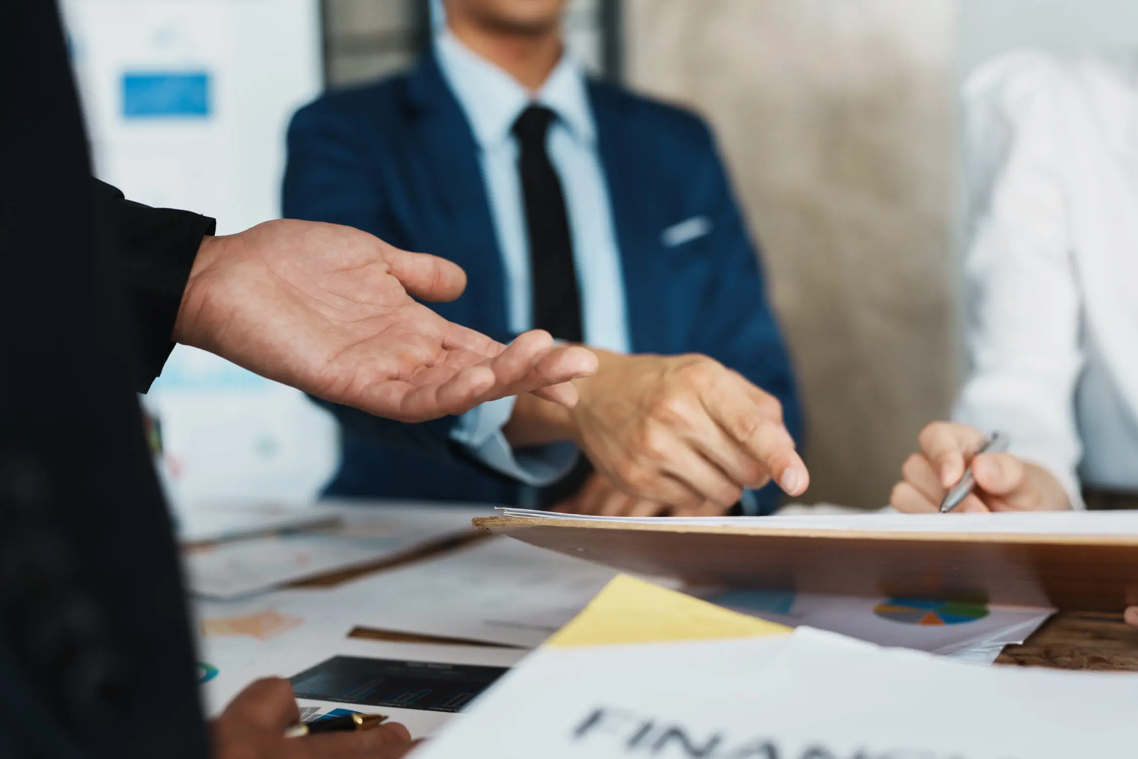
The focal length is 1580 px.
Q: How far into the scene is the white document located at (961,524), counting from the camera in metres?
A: about 0.632 m
